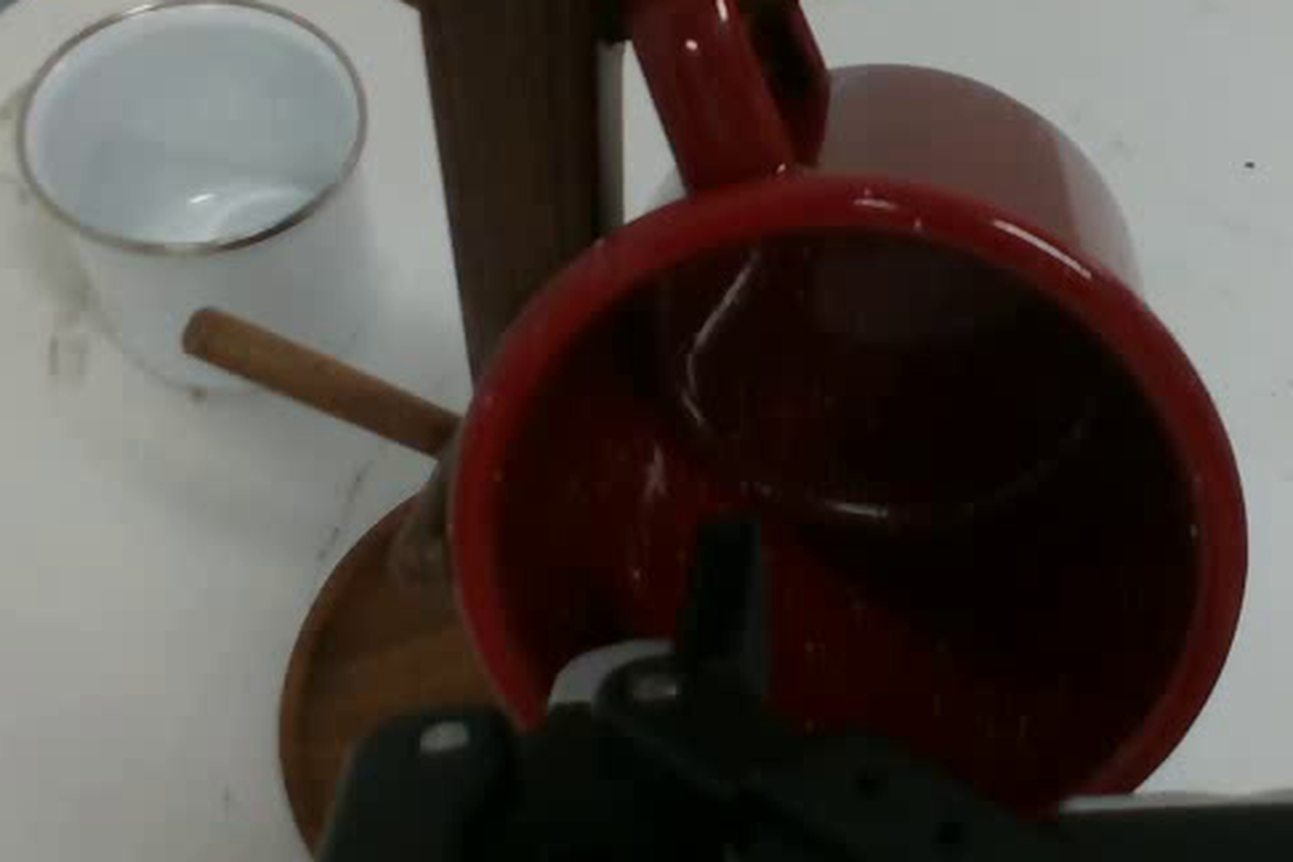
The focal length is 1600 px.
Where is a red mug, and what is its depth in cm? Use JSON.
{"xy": [884, 347], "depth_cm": 25.7}
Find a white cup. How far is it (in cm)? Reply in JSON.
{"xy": [192, 134], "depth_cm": 45.2}
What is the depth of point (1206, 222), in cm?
54.1
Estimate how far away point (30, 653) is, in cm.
41.0
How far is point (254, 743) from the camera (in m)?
0.404
